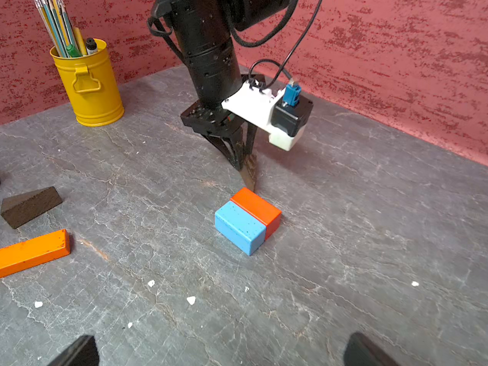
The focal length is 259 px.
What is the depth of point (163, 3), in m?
0.25
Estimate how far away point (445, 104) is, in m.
0.43
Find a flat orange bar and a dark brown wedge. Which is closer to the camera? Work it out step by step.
Flat orange bar: pixel (23, 256), depth ≈ 29.1 cm
Dark brown wedge: pixel (30, 207), depth ≈ 33.6 cm
Depths: 29.1 < 33.6
Closer to the camera: flat orange bar
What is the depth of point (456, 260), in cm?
29.8
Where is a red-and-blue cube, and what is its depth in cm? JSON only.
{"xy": [247, 221], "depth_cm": 30.2}
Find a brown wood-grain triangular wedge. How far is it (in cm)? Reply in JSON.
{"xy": [249, 174], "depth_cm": 37.7}
